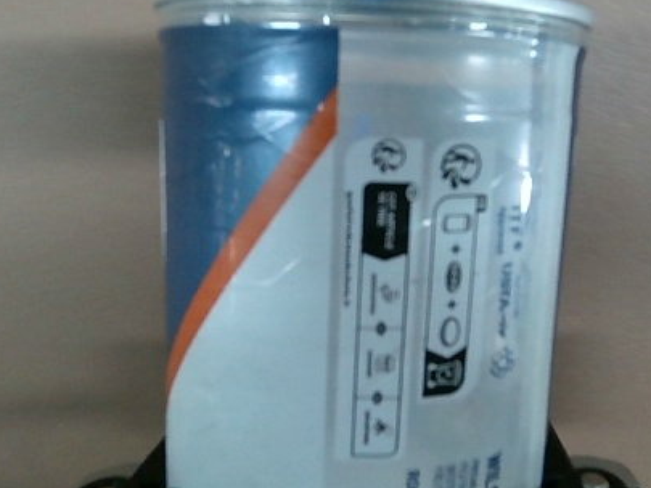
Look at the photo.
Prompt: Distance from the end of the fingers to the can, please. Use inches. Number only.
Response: 4.1

